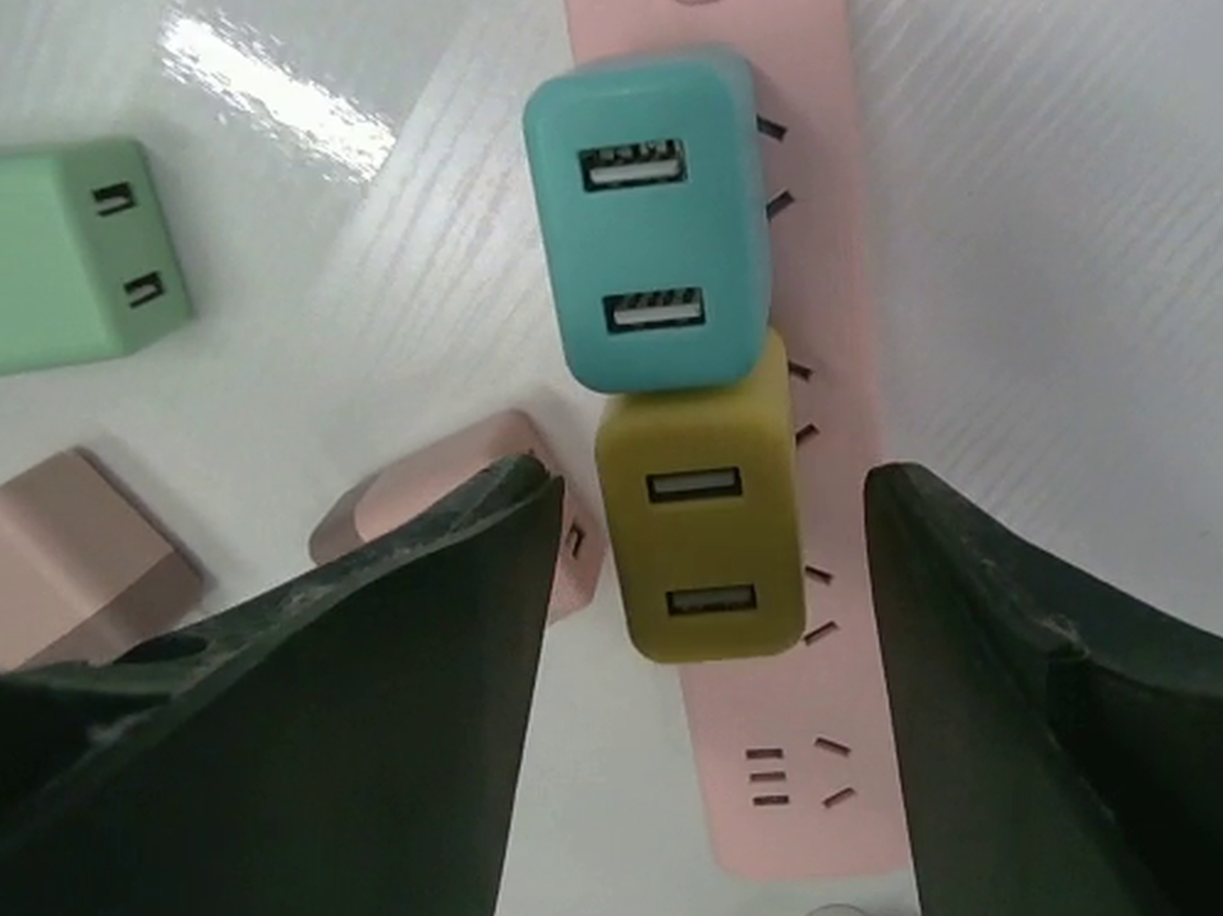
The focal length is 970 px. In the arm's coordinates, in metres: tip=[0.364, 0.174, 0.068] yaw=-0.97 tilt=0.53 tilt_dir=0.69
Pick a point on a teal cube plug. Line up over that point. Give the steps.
Teal cube plug: pixel (62, 271)
Spot straight below the gripper: (709, 469)
Gap right in the picture: about -0.118 m
Gap up in the picture: about 0.023 m
Picture right, in the arm's axes = (cos(yaw), sin(yaw)) = (cos(-0.97), sin(-0.97)) = (0.565, -0.825)
Picture up, in the arm's axes = (-sin(yaw), cos(yaw)) = (0.825, 0.565)
Move = gap right * picture right + gap up * picture up = -0.118 * (0.565, -0.825) + 0.023 * (0.825, 0.565) = (-0.048, 0.110) m
Target = tip + move = (0.364, 0.174) + (-0.048, 0.110) = (0.316, 0.284) m
Distance to move = sqrt((-0.048)^2 + 0.110^2) = 0.120 m
Lined up already (within 0.02 m)? 0.120 >= 0.02, so no
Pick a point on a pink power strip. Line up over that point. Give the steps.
Pink power strip: pixel (794, 747)
Spot straight below the gripper: (709, 469)
Gap right in the picture: about 0.016 m
Gap up in the picture: about -0.075 m
Picture right, in the arm's axes = (cos(yaw), sin(yaw)) = (cos(-0.97), sin(-0.97)) = (0.565, -0.825)
Picture up, in the arm's axes = (-sin(yaw), cos(yaw)) = (0.825, 0.565)
Move = gap right * picture right + gap up * picture up = 0.016 * (0.565, -0.825) + (-0.075) * (0.825, 0.565) = (-0.053, -0.056) m
Target = tip + move = (0.364, 0.174) + (-0.053, -0.056) = (0.311, 0.118) m
Distance to move = sqrt((-0.053)^2 + (-0.056)^2) = 0.077 m
Lined up already (within 0.02 m)? 0.077 >= 0.02, so no
